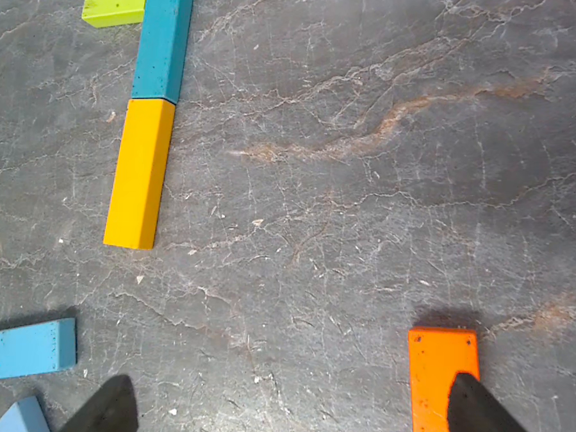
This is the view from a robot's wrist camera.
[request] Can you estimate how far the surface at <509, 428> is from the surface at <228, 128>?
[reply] 223 mm
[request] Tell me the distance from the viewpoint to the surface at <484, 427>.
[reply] 83 mm
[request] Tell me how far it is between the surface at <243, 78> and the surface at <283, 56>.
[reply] 29 mm
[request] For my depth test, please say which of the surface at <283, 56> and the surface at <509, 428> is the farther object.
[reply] The surface at <283, 56>
